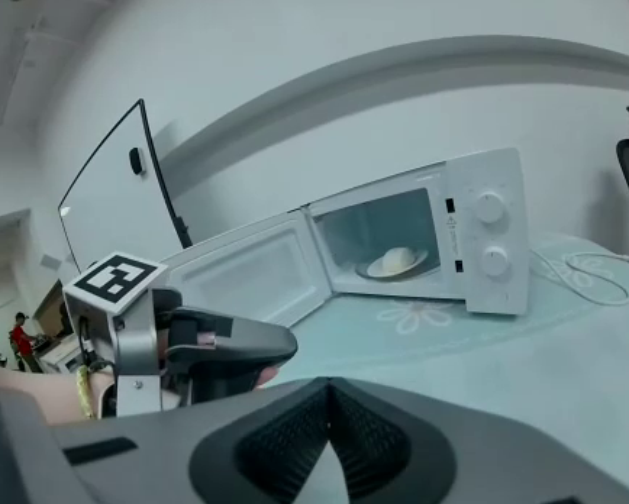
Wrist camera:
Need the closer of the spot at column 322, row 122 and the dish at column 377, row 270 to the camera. The dish at column 377, row 270
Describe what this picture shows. A white microwave with its door open and a plate holding a pale, rounded item inside sits on a pale table, with a hand-held gripper bearing a black-and-white marker to the left and another gripper at the bottom.
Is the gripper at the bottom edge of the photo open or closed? Closed, or nearly so
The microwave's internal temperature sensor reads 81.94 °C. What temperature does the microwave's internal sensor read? 81.94 °C
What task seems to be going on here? Someone seems to be using hand-held grippers to put food into a microwave or take it out.
